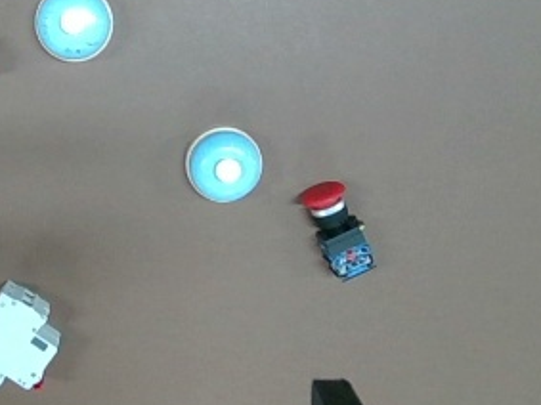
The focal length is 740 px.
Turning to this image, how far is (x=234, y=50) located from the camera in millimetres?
617

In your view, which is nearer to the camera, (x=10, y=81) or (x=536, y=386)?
(x=10, y=81)

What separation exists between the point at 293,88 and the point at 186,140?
10.1 cm

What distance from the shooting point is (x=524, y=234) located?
70.0 centimetres

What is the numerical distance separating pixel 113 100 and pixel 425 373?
370 mm

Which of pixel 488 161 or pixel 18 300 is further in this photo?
pixel 488 161

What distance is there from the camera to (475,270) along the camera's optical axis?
0.698 meters

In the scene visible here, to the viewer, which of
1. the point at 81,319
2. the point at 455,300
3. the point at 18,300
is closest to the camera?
the point at 18,300

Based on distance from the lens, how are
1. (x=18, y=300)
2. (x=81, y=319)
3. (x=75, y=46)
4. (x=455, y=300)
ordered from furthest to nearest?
1. (x=455, y=300)
2. (x=81, y=319)
3. (x=18, y=300)
4. (x=75, y=46)

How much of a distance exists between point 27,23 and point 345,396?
51.5 centimetres

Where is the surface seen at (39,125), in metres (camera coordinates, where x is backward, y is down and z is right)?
(-0.599, -0.064, -0.194)

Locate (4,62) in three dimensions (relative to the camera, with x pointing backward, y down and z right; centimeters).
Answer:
(-58.3, -11.6, -22.0)

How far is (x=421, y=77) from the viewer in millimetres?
652

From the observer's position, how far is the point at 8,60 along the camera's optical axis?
58.3cm

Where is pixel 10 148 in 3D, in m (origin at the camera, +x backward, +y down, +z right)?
(-0.599, -0.045, -0.219)

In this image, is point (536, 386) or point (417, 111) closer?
point (417, 111)

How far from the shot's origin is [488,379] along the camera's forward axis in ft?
2.373

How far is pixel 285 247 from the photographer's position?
662 mm

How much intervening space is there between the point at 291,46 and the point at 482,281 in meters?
0.270

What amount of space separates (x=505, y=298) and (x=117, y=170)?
36.2cm

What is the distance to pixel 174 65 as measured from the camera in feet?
2.003

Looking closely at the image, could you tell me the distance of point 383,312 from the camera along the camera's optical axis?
691 mm

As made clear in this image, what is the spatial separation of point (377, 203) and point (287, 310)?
0.122 m
